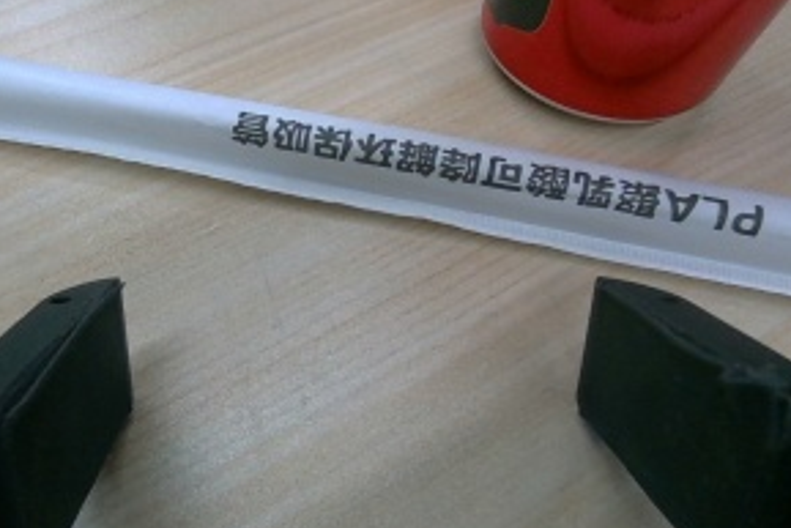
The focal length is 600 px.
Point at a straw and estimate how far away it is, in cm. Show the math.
Pixel: (346, 162)
Edge pixels: (364, 209), (378, 128)
Apparent size = √((378 - 364)² + (209 - 128)²) = 82 px
Real size ≈ 1.6 cm
Depth = focal length × real size / apparent size = 600 × 1.6 / 82 = 11.7 cm
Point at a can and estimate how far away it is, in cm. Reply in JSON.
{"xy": [636, 28], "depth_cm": 11.4}
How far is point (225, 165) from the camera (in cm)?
12.3
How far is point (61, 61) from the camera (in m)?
0.142
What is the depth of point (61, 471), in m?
0.069
